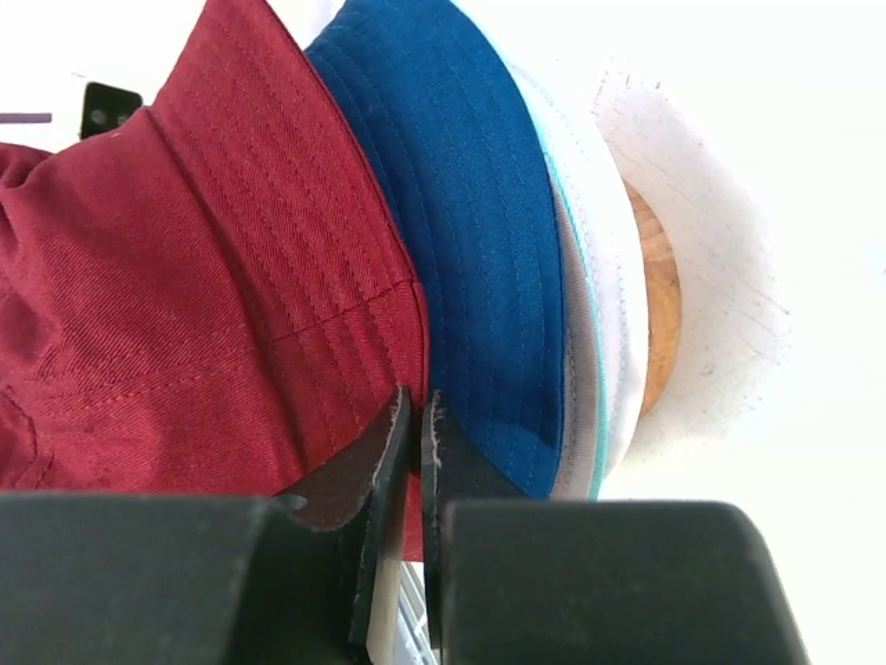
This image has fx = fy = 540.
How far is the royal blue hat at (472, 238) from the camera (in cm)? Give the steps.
Physical size: about 4.0 cm
Edges: (414, 260), (554, 208)
Size in pixels = sqrt((554 - 414)^2 + (260 - 208)^2) = 149 px
Depth = focal length * physical size / size in pixels = 540 * 4.0 / 149 = 14.5 cm
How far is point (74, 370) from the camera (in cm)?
14.6
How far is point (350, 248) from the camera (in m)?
0.145
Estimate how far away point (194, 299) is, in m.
0.148
